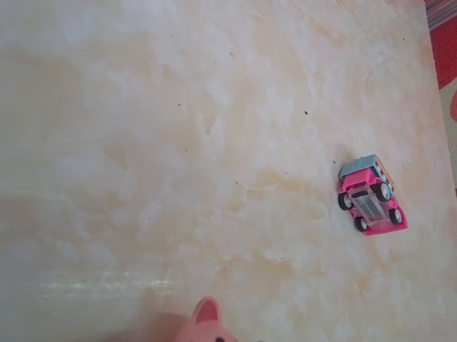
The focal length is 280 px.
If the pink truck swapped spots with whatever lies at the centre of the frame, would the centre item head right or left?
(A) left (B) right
(B)
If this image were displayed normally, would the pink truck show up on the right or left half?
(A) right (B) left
(A)
